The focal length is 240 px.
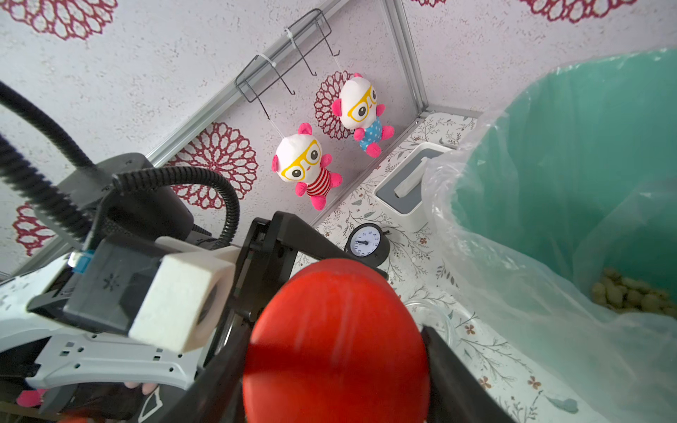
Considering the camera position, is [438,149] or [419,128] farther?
[419,128]

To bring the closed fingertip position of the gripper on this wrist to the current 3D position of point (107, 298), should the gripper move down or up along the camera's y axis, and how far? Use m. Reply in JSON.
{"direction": "up", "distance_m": 0.021}

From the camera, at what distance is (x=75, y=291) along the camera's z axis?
3.30 inches

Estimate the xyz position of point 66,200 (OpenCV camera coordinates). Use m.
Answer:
(-0.113, -0.002, 0.099)

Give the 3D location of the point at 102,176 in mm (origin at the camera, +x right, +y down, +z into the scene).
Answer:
(-144, -17, 145)

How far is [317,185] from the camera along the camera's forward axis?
62.1cm

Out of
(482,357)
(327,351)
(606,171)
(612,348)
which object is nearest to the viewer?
(327,351)

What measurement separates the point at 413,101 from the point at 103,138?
796 millimetres

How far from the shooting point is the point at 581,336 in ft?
0.431

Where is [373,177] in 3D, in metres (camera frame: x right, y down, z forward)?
(0.108, -0.081, 0.685)

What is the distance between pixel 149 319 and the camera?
83 mm

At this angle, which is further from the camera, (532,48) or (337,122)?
(337,122)

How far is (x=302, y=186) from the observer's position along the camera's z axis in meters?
0.602

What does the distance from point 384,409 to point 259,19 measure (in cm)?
63.8

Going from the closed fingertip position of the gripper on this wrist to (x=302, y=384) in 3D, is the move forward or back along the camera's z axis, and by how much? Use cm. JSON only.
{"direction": "back", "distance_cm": 2.1}

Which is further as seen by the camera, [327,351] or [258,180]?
[258,180]

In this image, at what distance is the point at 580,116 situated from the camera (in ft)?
0.783

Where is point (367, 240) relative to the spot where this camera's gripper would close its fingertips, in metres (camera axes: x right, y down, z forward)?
(0.070, 0.018, 0.423)

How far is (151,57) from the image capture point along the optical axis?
0.450 metres

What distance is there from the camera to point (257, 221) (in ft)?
0.561

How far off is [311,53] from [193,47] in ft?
0.825

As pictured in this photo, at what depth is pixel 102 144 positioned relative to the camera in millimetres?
464

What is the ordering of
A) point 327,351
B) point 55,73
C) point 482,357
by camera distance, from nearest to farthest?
point 327,351
point 482,357
point 55,73

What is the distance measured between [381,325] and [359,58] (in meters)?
0.695

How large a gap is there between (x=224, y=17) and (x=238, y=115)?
0.176 metres

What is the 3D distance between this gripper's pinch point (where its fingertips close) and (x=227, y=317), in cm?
9.0

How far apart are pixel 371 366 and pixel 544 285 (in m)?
0.121
